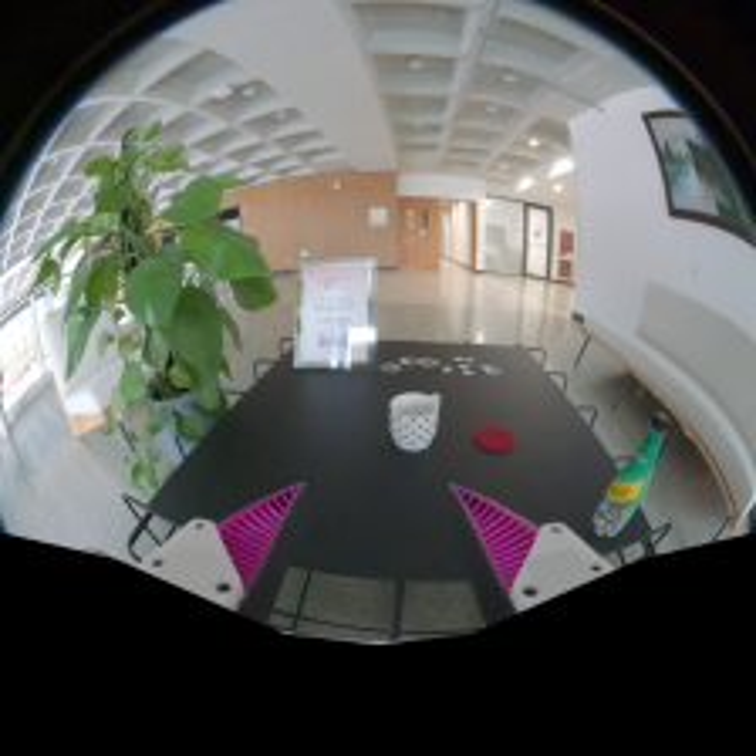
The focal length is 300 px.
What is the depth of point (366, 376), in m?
0.838
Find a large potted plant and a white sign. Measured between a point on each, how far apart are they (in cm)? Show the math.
Large potted plant: at (167, 268), depth ≈ 44.4 cm
White sign: at (335, 318), depth ≈ 86.6 cm
Gap in the image plane ≈ 29.8 cm
Depth gap = 86.6 - 44.4 = 42.2 cm
Distance = √(gap in the image plane² + depth gap²) = √(29.8² + 42.2²) = 51.7 cm
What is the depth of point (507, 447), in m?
0.534
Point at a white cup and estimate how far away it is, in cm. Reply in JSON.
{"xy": [413, 420], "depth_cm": 50.3}
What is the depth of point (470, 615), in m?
0.496
